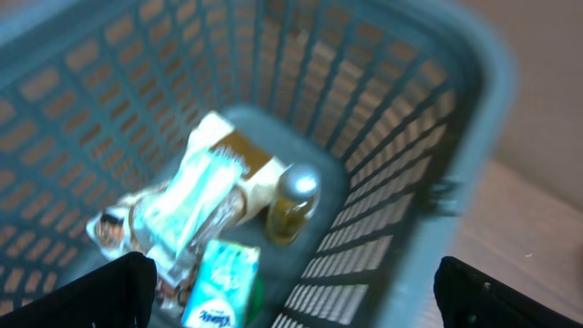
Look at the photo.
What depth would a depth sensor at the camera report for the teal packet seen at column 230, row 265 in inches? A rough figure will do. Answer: Approximately 10 inches.
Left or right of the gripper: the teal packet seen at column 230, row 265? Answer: Left.
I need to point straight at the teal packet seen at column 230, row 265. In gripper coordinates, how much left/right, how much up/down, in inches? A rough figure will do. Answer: 2 inches to the left / 5 inches down.
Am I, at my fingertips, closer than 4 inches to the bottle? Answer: No.
